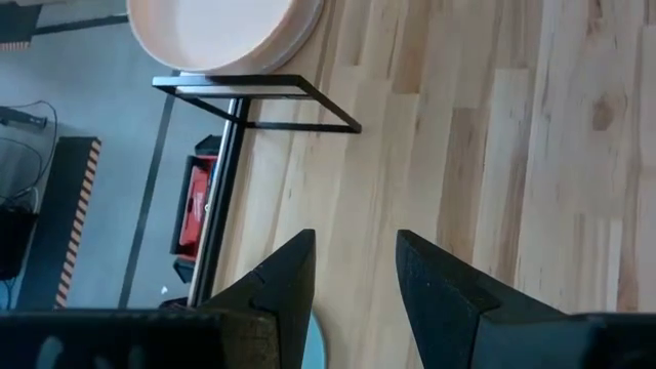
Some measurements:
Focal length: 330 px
Measured from the camera, the point at <135, 220> sits behind the point at <205, 160> by 73.0cm.
Seen from the camera, the point at <135, 138> lies at a depth of 203.7cm.
In this image, the depth of the point at <236, 41> is roughly 32.9cm.
Seen from the camera, the point at <361, 303> lies at a depth of 42.3cm.
The distance between the lens and the point at <35, 236> is 226.6cm.
Measured from the camera, the point at <550, 80> is 37.9cm away.
A string stretched from the point at <35, 236> to the point at <361, 303> would measure 278.1cm.
